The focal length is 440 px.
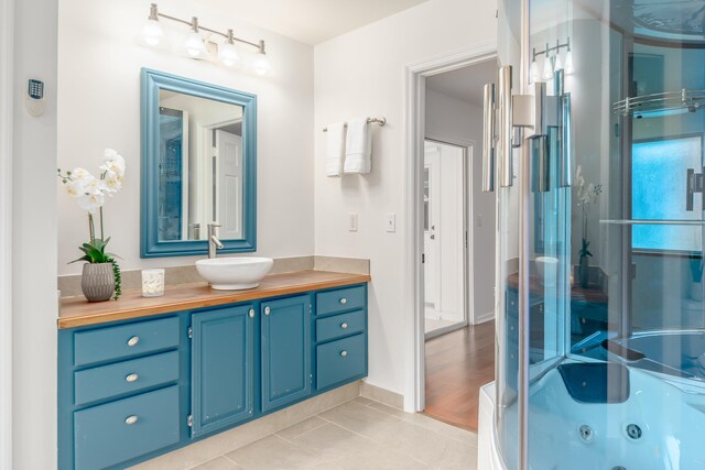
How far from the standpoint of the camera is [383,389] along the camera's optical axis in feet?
9.16

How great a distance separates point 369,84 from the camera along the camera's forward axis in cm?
285

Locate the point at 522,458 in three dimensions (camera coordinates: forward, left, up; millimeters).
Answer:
(1097, -421, -553)

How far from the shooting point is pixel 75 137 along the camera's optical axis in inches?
81.9

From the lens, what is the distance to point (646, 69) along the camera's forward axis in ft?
3.56

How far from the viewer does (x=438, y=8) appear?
2.51 meters

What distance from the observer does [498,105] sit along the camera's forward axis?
1166mm

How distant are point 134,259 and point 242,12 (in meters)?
1.56

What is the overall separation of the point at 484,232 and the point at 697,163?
3.93 m

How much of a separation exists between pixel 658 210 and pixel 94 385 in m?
1.95

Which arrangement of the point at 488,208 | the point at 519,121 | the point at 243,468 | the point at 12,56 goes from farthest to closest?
1. the point at 488,208
2. the point at 243,468
3. the point at 12,56
4. the point at 519,121

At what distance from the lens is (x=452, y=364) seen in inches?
139

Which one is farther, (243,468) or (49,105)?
(243,468)

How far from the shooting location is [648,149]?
1.06 meters

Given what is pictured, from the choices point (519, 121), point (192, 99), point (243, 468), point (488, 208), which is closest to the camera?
point (519, 121)

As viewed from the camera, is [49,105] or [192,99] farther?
[192,99]

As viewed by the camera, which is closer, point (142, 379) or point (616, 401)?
point (616, 401)

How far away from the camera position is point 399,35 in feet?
8.86

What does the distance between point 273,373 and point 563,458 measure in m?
1.54

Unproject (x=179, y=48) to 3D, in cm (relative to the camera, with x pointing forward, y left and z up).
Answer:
(244, 96, 103)

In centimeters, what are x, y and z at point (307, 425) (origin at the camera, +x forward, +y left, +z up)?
(250, 25, -107)

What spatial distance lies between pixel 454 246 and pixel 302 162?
7.51 ft

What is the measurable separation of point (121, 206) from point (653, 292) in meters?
2.24
